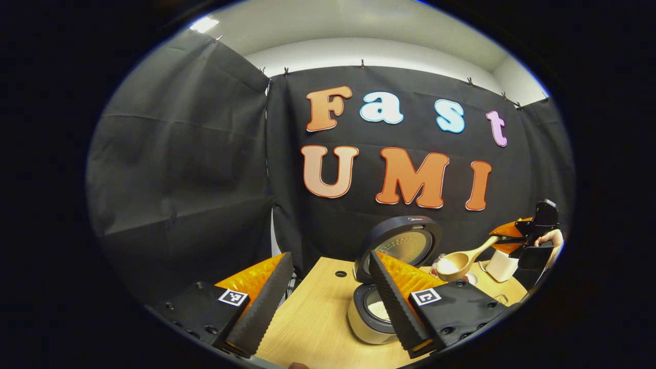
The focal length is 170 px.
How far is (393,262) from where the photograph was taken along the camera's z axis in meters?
0.117

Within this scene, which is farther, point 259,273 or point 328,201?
point 328,201

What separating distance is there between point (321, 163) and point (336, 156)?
0.332 ft

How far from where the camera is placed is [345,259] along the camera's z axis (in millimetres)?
906

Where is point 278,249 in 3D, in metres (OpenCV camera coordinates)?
(-0.359, 0.505, 1.041)

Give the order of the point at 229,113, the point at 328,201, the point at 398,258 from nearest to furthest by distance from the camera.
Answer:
the point at 398,258 → the point at 229,113 → the point at 328,201

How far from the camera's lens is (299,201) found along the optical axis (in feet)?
3.296

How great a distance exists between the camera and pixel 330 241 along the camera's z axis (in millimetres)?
937

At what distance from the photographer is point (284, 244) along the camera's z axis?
1031 mm

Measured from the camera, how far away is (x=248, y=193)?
80.7 cm

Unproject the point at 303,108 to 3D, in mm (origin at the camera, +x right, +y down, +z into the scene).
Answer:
(-156, -529, 865)

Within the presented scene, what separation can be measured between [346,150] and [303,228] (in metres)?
0.633

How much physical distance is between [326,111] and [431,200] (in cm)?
78.1

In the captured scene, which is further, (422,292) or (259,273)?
(259,273)

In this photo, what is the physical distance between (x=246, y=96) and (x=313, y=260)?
1.294 metres

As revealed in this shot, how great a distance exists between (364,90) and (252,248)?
122.4cm

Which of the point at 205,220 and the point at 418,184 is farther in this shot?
the point at 418,184

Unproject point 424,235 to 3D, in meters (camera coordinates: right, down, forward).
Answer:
(0.242, 0.141, 0.352)

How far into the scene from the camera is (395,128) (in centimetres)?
74.2

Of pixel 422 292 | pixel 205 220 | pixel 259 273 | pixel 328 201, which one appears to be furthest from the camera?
pixel 328 201

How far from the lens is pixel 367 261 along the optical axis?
1.184ft

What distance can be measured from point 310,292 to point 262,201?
2.044 feet

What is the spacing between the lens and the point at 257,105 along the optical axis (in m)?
0.825
